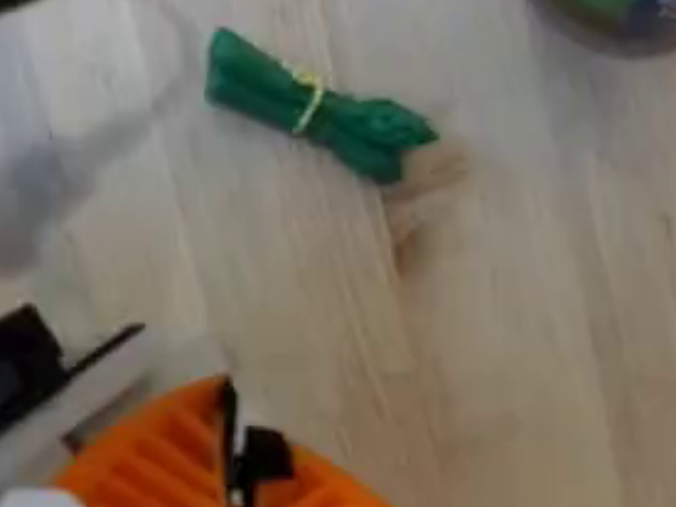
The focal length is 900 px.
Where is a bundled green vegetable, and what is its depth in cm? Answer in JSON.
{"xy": [369, 129], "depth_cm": 37.7}
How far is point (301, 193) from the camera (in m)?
0.396
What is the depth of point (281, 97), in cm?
37.2
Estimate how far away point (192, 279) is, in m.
0.386
